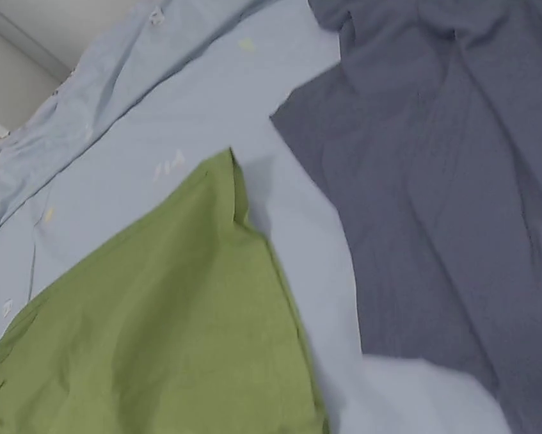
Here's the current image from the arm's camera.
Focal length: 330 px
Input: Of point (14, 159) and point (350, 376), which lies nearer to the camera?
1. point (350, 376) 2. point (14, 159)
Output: 1. point (350, 376)
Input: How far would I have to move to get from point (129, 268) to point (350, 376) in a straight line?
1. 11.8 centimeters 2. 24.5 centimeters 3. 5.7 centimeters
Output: 2. 24.5 centimeters
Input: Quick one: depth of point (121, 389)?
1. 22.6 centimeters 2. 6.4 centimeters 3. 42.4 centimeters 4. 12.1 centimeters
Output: 1. 22.6 centimeters
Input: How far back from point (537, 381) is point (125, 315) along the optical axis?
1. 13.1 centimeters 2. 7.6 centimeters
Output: 1. 13.1 centimeters
